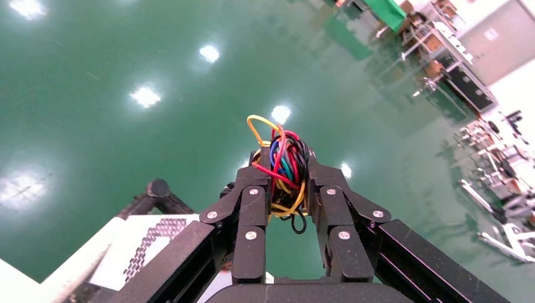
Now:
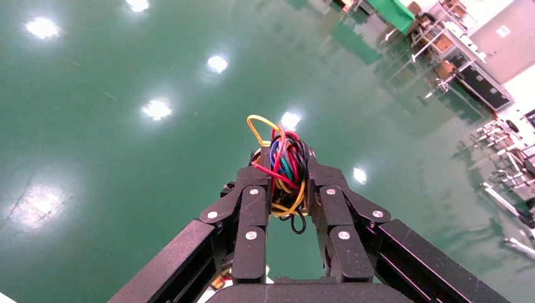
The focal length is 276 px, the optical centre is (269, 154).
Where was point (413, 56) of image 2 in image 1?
[403, 54]
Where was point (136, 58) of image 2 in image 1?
[123, 41]
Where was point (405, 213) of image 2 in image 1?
[385, 205]
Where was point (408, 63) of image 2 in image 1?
[398, 61]
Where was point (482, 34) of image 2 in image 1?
[470, 36]
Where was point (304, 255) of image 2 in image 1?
[282, 240]
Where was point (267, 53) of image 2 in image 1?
[257, 43]
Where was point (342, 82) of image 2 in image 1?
[331, 76]
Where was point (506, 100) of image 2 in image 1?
[490, 102]
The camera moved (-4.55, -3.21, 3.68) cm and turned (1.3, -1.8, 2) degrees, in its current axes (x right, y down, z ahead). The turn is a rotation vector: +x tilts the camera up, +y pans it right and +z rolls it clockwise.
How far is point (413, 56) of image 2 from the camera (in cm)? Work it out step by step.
Match in image 1: (403, 54)
Lens distortion: small
With the camera's turn undone = (403, 54) rotated by (-1.3, 1.8, -2) degrees = (409, 55)
Disparity in x = 409 - 413 = -4 px, too small to triangulate
Depth ≈ 597.7 cm
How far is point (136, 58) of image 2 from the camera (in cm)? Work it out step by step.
Match in image 1: (123, 41)
Lens distortion: small
With the camera's turn undone = (123, 41) rotated by (-1.3, 1.8, -2) degrees = (131, 55)
Disparity in x = 131 - 136 = -5 px, too small to triangulate
Depth ≈ 156.5 cm
